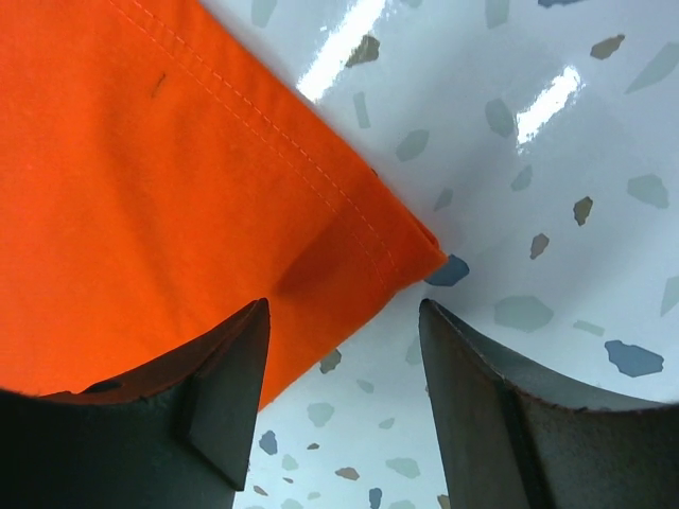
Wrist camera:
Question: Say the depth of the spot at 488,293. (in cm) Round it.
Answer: 14 cm

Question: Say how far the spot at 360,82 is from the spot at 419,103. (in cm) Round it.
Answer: 2 cm

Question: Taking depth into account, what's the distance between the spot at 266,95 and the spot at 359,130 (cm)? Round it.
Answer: 3 cm

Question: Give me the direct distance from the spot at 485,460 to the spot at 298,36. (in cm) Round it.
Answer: 12 cm

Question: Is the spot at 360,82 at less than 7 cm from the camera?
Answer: no

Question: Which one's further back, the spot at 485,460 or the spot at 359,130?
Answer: the spot at 359,130

